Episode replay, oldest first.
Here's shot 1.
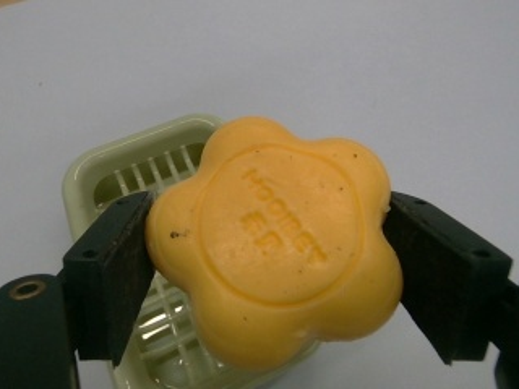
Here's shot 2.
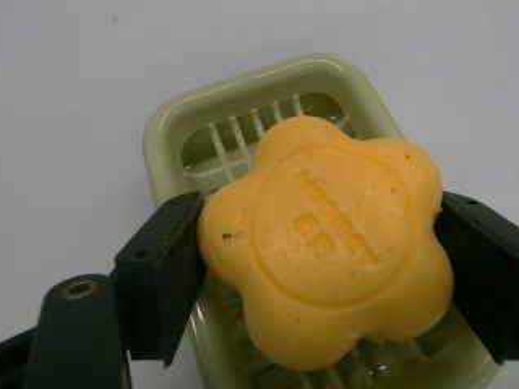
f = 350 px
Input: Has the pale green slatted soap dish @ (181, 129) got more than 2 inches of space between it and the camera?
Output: Yes.
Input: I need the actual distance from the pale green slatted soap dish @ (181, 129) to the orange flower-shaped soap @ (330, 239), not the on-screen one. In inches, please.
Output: Around 3.1 inches.
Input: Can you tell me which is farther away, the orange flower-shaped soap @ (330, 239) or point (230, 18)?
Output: Point (230, 18).
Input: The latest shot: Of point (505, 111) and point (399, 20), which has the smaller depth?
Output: Point (505, 111).
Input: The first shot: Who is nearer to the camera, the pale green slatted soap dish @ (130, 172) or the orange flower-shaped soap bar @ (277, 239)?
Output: The orange flower-shaped soap bar.
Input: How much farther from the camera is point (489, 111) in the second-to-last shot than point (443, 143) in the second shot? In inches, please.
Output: 3.2 inches.
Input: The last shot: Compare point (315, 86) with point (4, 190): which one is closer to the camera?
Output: Point (315, 86).
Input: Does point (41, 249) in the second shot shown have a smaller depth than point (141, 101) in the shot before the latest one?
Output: Yes.
